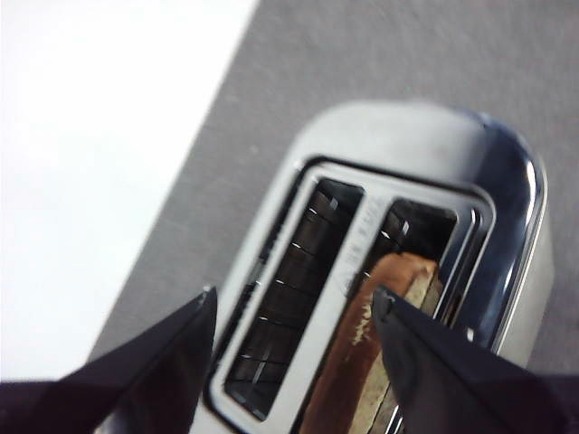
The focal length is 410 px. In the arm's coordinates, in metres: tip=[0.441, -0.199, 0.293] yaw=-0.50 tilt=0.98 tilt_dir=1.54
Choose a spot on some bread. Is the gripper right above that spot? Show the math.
Bread: at (363, 361)
Where the gripper would land: (365, 339)
Gap right in the picture ~ -0.003 m
Gap up in the picture ~ -0.007 m
Picture right, in the arm's axes = (cos(yaw), sin(yaw)) = (cos(-0.50), sin(-0.50)) = (0.878, -0.479)
Picture up, in the arm's axes = (-sin(yaw), cos(yaw)) = (0.479, 0.878)
Move = gap right * picture right + gap up * picture up = -0.003 * (0.878, -0.479) + (-0.007) * (0.479, 0.878) = (-0.006, -0.005) m
Goal = tip + move = (0.441, -0.199) + (-0.006, -0.005) = (0.435, -0.204) m
Length of the move = sqrt((-0.006)**2 + (-0.005)**2) = 0.008 m
Lined up (within 0.02 m)? 0.008 < 0.02, so yes
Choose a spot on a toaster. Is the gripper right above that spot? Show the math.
Toaster: at (506, 191)
Where the gripper would land: (365, 339)
Gap right in the picture ~ 0.056 m
Gap up in the picture ~ 0.071 m
Picture right, in the arm's axes = (cos(yaw), sin(yaw)) = (cos(-0.50), sin(-0.50)) = (0.878, -0.479)
Picture up, in the arm's axes = (-sin(yaw), cos(yaw)) = (0.479, 0.878)
Move = gap right * picture right + gap up * picture up = 0.056 * (0.878, -0.479) + 0.071 * (0.479, 0.878) = (0.083, 0.036) m
Goal = tip + move = (0.441, -0.199) + (0.083, 0.036) = (0.524, -0.163) m
Length of the move = sqrt(0.083**2 + 0.036**2) = 0.090 m
Lined up (within 0.02 m)? 0.090 >= 0.02, so no
